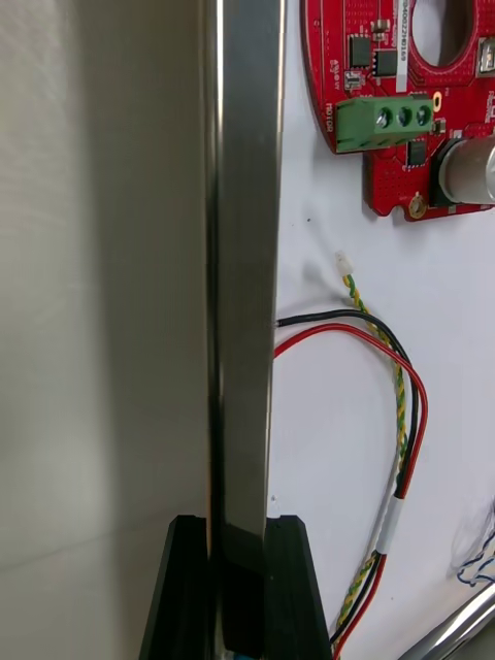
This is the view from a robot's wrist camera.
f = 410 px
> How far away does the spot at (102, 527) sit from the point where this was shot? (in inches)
4.6 in
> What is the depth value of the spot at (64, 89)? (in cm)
8.4 cm
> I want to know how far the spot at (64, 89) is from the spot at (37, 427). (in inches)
3.1 in
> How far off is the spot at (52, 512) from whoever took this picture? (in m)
0.109 m
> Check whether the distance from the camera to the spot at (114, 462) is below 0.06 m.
no
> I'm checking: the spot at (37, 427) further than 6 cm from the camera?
yes
